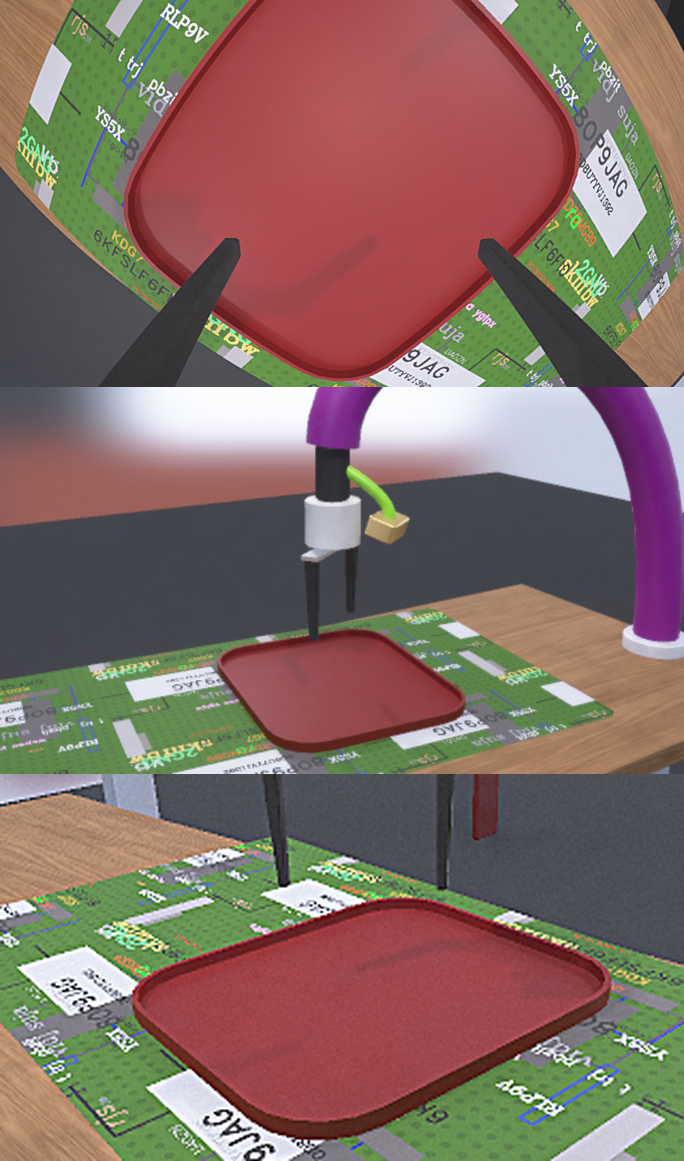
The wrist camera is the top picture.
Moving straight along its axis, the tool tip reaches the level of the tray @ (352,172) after 0.080 m.
